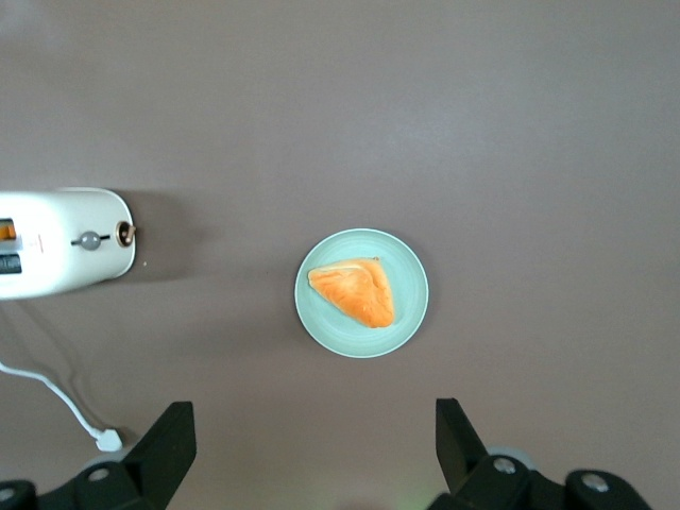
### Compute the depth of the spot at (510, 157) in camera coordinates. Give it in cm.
59.7

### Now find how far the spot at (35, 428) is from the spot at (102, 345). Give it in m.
0.201

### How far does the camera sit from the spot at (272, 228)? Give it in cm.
62.8

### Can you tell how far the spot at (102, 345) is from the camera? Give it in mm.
670

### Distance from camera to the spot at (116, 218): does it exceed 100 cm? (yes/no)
no

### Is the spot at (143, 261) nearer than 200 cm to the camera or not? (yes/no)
yes

